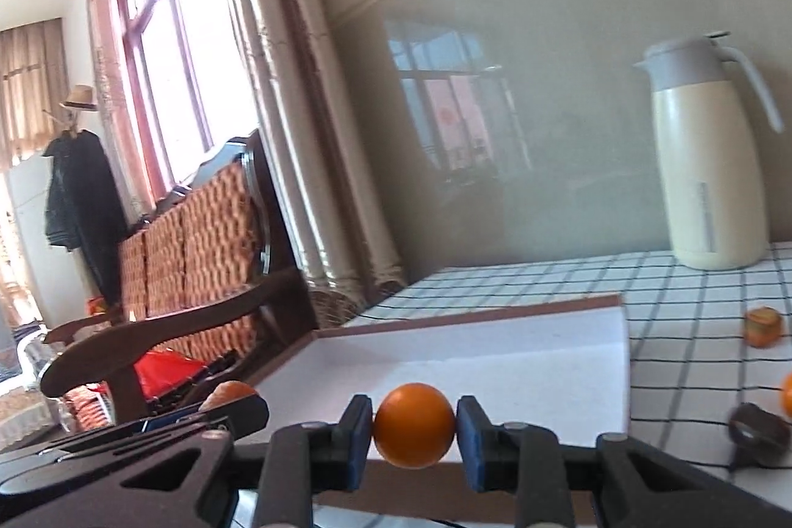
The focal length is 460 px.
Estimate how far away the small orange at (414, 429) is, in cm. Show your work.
Actual span ≈ 2.5 cm
Endpoints: (414, 383), (414, 468)
Apparent span = 468 - 383 = 85 px
Depth = focal length · actual span / apparent span = 460 · 2.5 / 85 = 13.5 cm
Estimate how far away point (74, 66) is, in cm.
199.5
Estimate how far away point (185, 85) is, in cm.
137.7
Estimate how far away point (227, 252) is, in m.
1.004
